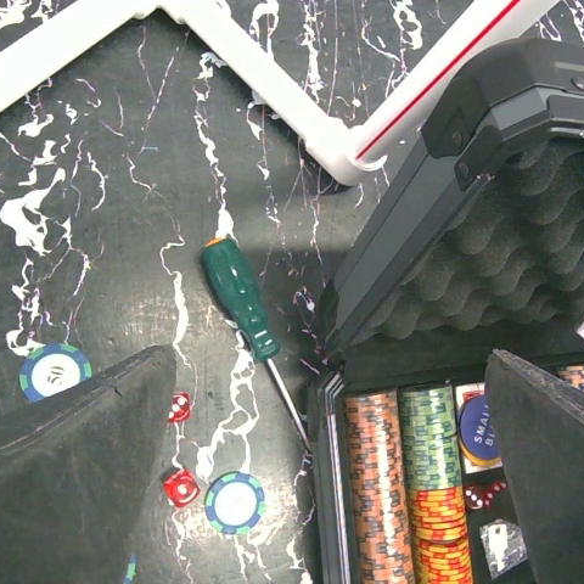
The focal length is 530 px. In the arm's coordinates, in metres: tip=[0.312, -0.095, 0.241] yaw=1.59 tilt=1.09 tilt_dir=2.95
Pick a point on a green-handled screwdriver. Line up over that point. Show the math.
Green-handled screwdriver: pixel (229, 273)
Spot straight below the gripper: (207, 375)
Error right in the image ≈ 0.007 m
Error up in the image ≈ 0.067 m
Image right, in the arm's axes = (cos(yaw), sin(yaw)) = (cos(1.59), sin(1.59)) = (-0.019, 1.000)
Image up, in the arm's axes = (-sin(yaw), cos(yaw)) = (-1.000, -0.019)
Move = error right × image right + error up × image up = 0.007 × (-0.019, 1.000) + 0.067 × (-1.000, -0.019) = (-0.067, 0.006) m
New position = tip + move = (0.312, -0.095) + (-0.067, 0.006) = (0.245, -0.089) m
Length of the move = √((-0.067)² + 0.006²) = 0.067 m
Lined up before the move (within 0.02 m)? 0.067 ≥ 0.02, so no
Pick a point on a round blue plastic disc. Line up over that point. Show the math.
Round blue plastic disc: pixel (56, 365)
Spot straight below the gripper: (207, 375)
Error right in the image ≈ -0.093 m
Error up in the image ≈ 0.005 m
Image right, in the arm's axes = (cos(yaw), sin(yaw)) = (cos(1.59), sin(1.59)) = (-0.019, 1.000)
Image up, in the arm's axes = (-sin(yaw), cos(yaw)) = (-1.000, -0.019)
Move = error right × image right + error up × image up = -0.093 × (-0.019, 1.000) + 0.005 × (-1.000, -0.019) = (-0.003, -0.093) m
New position = tip + move = (0.312, -0.095) + (-0.003, -0.093) = (0.309, -0.188) m
Length of the move = √((-0.003)² + (-0.093)²) = 0.093 m
Lined up before the move (within 0.02 m)? 0.093 ≥ 0.02, so no
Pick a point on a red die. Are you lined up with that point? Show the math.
Red die: pixel (179, 486)
Spot straight below the gripper: (207, 375)
Error right in the image ≈ -0.016 m
Error up in the image ≈ -0.071 m
Image right, in the arm's axes = (cos(yaw), sin(yaw)) = (cos(1.59), sin(1.59)) = (-0.019, 1.000)
Image up, in the arm's axes = (-sin(yaw), cos(yaw)) = (-1.000, -0.019)
Move = error right × image right + error up × image up = -0.016 × (-0.019, 1.000) + (-0.071) × (-1.000, -0.019) = (0.071, -0.015) m
New position = tip + move = (0.312, -0.095) + (0.071, -0.015) = (0.383, -0.110) m
Length of the move = √(0.071² + (-0.015)²) = 0.073 m
Lined up (within 0.02 m)? 0.073 ≥ 0.02, so no
